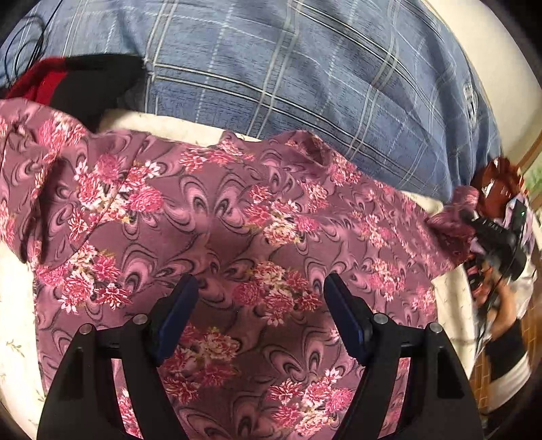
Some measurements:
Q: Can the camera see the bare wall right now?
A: Nope.
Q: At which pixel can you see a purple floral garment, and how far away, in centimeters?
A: (237, 220), 17.6 centimetres
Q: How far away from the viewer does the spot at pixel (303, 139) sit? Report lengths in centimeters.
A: The camera sees the spot at pixel (303, 139) at a depth of 24.8 centimetres.
